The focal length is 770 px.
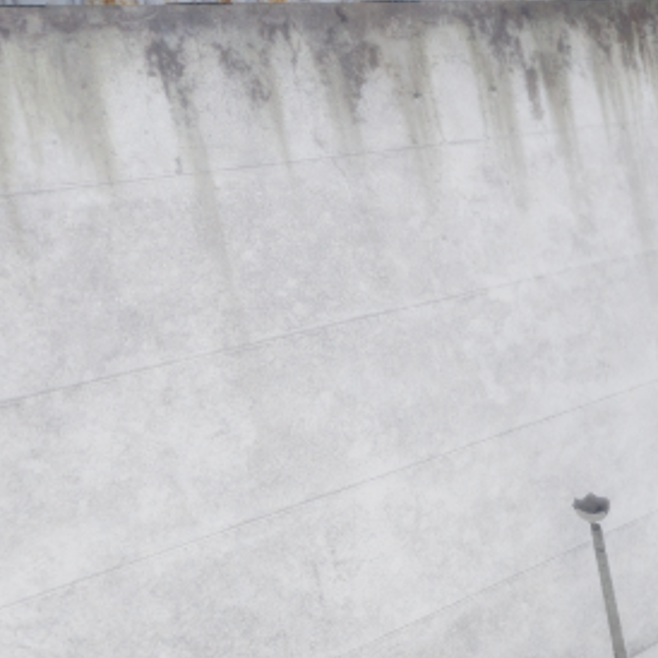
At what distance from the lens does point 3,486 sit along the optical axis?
557 cm

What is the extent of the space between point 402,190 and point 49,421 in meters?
3.40

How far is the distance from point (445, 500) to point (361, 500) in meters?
0.83

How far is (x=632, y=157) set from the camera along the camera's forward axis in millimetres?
7836

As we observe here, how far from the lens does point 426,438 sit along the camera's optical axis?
681 cm

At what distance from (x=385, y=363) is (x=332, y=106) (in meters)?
2.25

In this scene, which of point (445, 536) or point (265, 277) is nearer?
point (265, 277)

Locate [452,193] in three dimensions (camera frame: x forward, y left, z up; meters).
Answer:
(6.99, -1.17, 1.26)

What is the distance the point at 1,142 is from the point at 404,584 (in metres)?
4.70

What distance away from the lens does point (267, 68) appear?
636 centimetres

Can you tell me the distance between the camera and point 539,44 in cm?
741

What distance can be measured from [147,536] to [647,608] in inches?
204

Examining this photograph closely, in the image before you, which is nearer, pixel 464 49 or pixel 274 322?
pixel 274 322

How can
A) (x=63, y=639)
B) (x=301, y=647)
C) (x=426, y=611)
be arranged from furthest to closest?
(x=426, y=611) > (x=301, y=647) > (x=63, y=639)

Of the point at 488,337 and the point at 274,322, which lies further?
the point at 488,337

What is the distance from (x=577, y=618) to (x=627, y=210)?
4.19 meters

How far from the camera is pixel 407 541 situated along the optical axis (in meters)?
6.70

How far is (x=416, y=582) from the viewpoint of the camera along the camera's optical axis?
22.1 feet

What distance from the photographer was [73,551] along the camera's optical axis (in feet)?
18.8

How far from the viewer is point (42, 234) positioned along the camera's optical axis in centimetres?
570

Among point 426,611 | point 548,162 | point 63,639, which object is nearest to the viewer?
point 63,639

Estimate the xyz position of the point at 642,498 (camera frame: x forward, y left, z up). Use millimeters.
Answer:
(7740, -3304, -1770)

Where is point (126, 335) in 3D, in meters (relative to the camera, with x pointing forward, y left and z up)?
(5.89, 1.46, -0.04)
